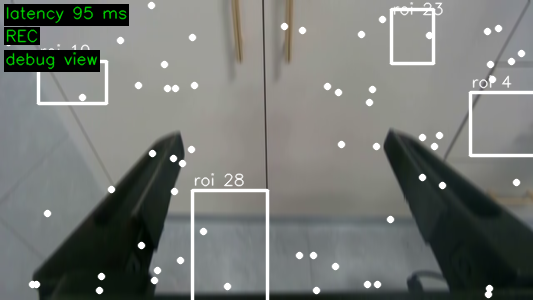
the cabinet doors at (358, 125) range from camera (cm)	57.7
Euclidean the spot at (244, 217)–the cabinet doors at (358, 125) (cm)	46.7
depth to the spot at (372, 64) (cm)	49.0
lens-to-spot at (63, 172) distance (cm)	58.9
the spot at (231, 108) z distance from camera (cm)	55.4
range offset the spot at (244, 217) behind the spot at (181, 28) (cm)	40.3
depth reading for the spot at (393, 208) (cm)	75.5
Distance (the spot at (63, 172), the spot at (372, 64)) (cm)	68.0
